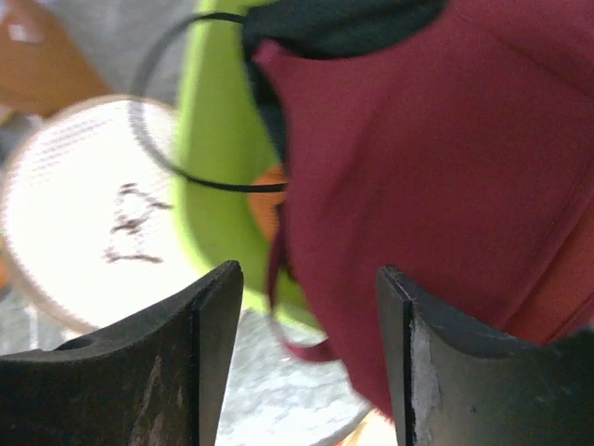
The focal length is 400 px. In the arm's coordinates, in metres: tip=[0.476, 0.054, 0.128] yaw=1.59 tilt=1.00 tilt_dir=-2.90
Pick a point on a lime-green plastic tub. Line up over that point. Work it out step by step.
Lime-green plastic tub: pixel (225, 150)
Spot straight below the gripper: (323, 270)
Error right in the image ≈ -0.080 m
Error up in the image ≈ 0.070 m
Image right, in the arm's axes = (cos(yaw), sin(yaw)) = (cos(1.59), sin(1.59)) = (-0.019, 1.000)
Image up, in the arm's axes = (-sin(yaw), cos(yaw)) = (-1.000, -0.019)
Move = error right * image right + error up * image up = -0.080 * (-0.019, 1.000) + 0.070 * (-1.000, -0.019) = (-0.068, -0.081) m
Target = tip + move = (0.476, 0.054) + (-0.068, -0.081) = (0.408, -0.027) m
Length of the move = sqrt((-0.068)^2 + (-0.081)^2) = 0.106 m
Lined up to begin with (within 0.02 m)? 0.106 >= 0.02, so no
